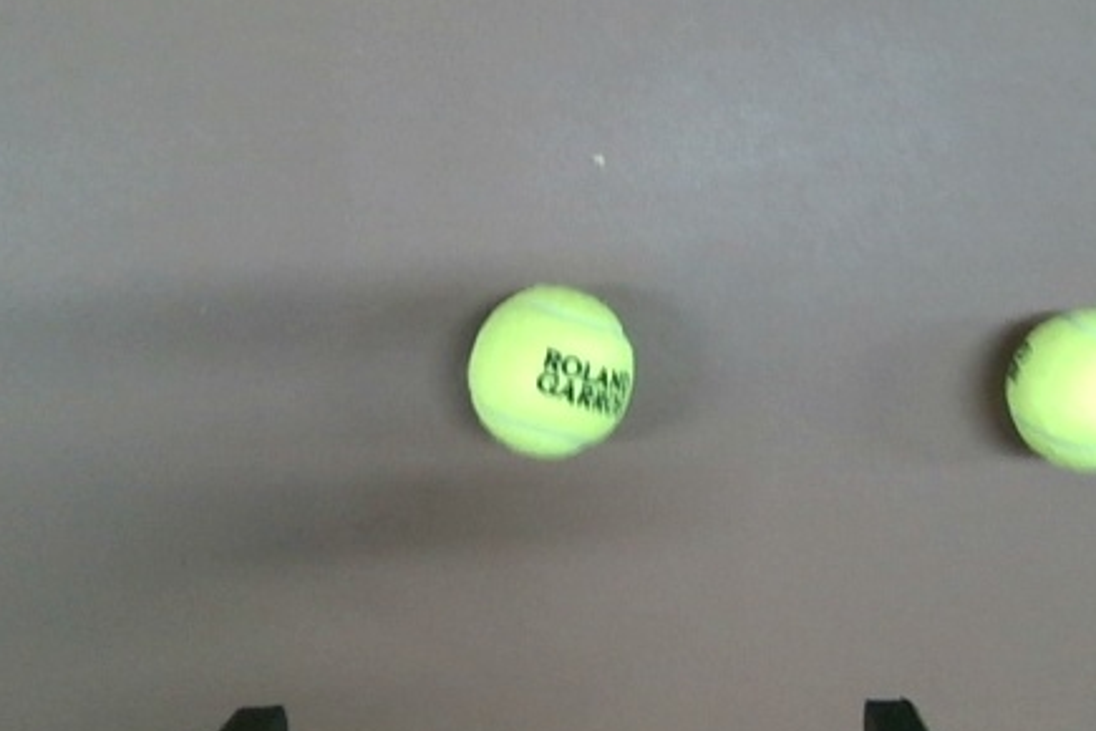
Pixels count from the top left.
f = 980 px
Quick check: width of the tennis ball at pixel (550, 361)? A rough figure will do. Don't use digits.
Six centimetres

